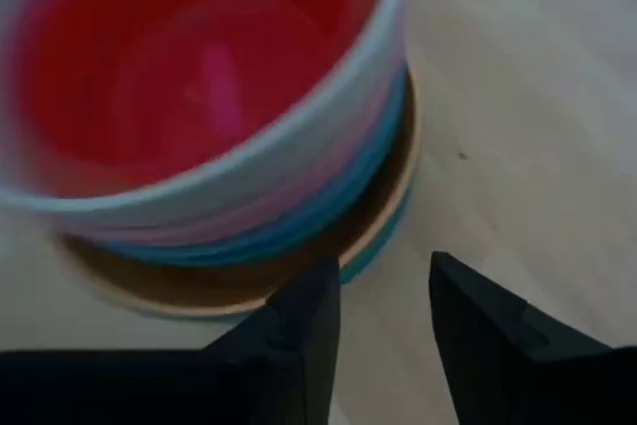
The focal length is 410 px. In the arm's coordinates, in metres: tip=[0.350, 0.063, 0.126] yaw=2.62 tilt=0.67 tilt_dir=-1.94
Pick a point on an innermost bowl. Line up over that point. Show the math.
Innermost bowl: pixel (166, 59)
Going straight down, the gripper lands at: (388, 300)
Offset right in the image ≈ -0.091 m
Offset up in the image ≈ 0.096 m
Image right, in the arm's axes = (cos(yaw), sin(yaw)) = (cos(2.62), sin(2.62)) = (-0.867, 0.498)
Image up, in the arm's axes = (-sin(yaw), cos(yaw)) = (-0.498, -0.867)
Move = offset right · image right + offset up · image up = -0.091 · (-0.867, 0.498) + 0.096 · (-0.498, -0.867) = (0.031, -0.129) m
Goal = tip + move = (0.350, 0.063) + (0.031, -0.129) = (0.381, -0.066) m
Length of the move = √(0.031² + (-0.129)²) = 0.133 m
Lined up before moving (within 0.02 m)? 0.133 ≥ 0.02, so no
